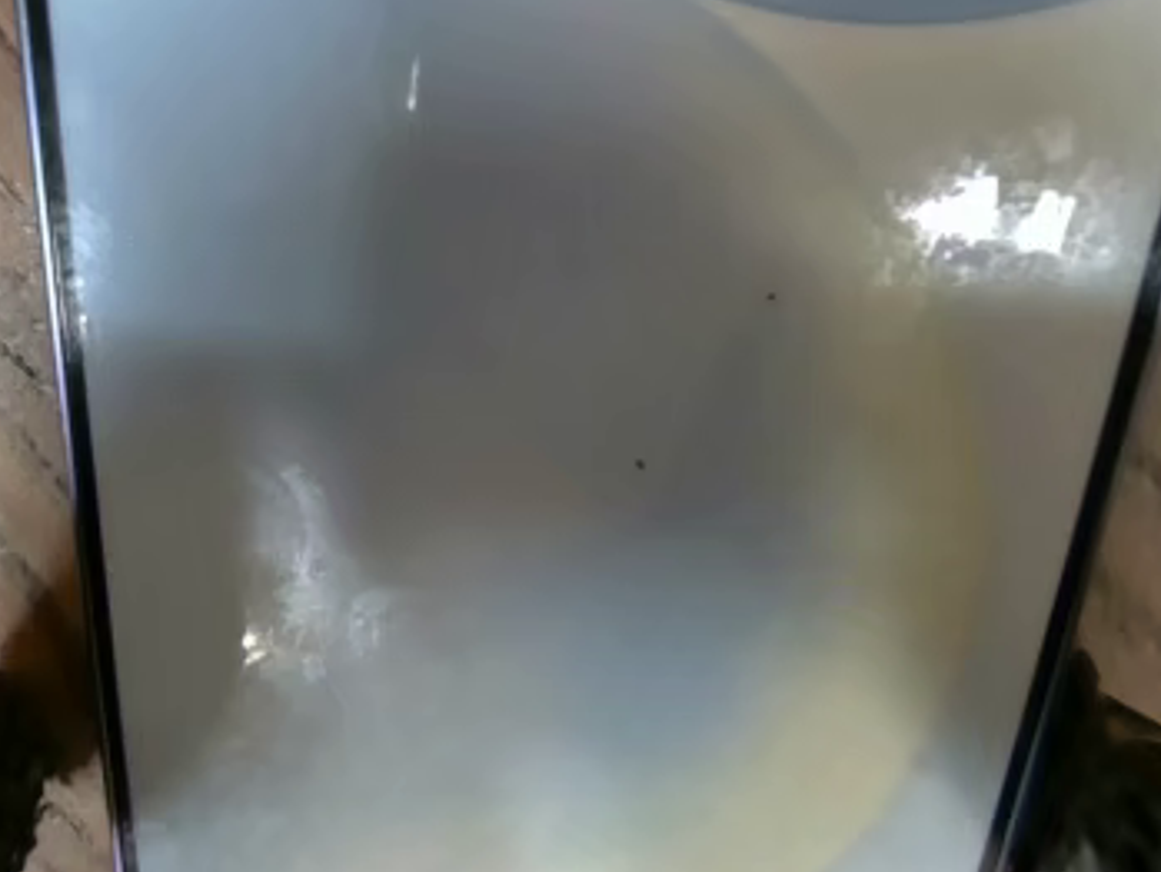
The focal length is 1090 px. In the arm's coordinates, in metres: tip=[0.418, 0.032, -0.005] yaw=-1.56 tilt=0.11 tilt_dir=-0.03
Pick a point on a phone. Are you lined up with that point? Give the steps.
Phone: at (630, 91)
Where the gripper would land: (531, 737)
Gap right in the image ≈ 0.007 m
Gap up in the image ≈ 0.056 m
Image right, in the arm's axes = (cos(yaw), sin(yaw)) = (cos(-1.56), sin(-1.56)) = (0.011, -1.000)
Image up, in the arm's axes = (-sin(yaw), cos(yaw)) = (1.000, 0.011)
Move = gap right × image right + gap up × image up = 0.007 × (0.011, -1.000) + 0.056 × (1.000, 0.011) = (0.056, -0.006) m
Target = tip + move = (0.418, 0.032) + (0.056, -0.006) = (0.474, 0.026) m
Length of the move = √(0.056² + (-0.006)²) = 0.056 m
Lined up (within 0.02 m)? 0.056 ≥ 0.02, so no
